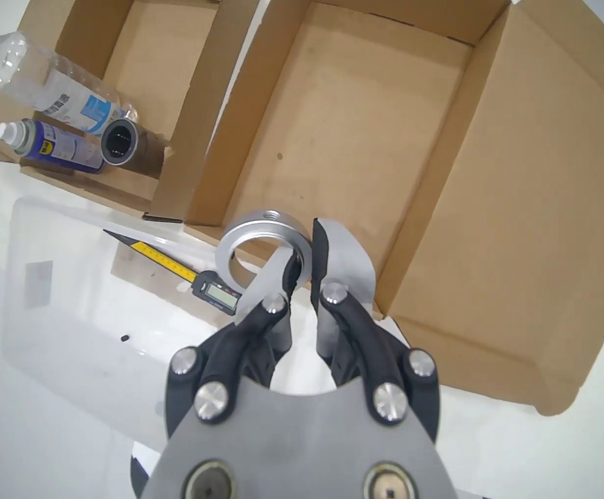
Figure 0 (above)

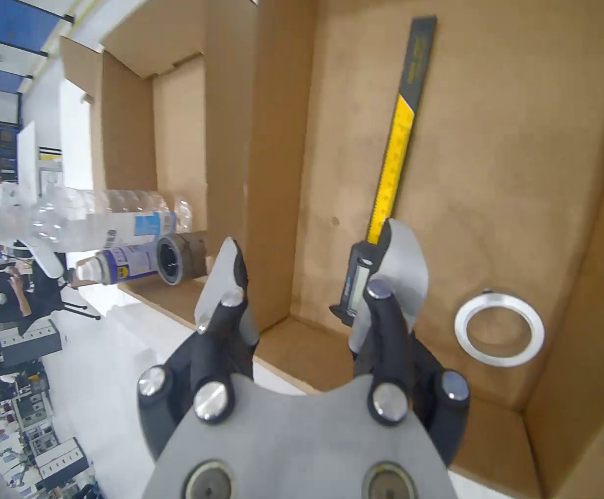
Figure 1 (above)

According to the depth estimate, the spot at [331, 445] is 0.052 meters from the camera.
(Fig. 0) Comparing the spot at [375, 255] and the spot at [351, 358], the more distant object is the spot at [375, 255].
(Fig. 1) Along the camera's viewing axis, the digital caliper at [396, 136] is 0.161 meters out.
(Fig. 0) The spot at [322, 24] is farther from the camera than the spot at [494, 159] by 0.070 meters.
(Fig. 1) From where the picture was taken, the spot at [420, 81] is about 0.148 meters away.
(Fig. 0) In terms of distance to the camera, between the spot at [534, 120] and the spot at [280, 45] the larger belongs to the spot at [280, 45].
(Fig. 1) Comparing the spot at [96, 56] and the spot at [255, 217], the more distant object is the spot at [96, 56].
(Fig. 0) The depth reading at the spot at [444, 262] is 0.200 meters.
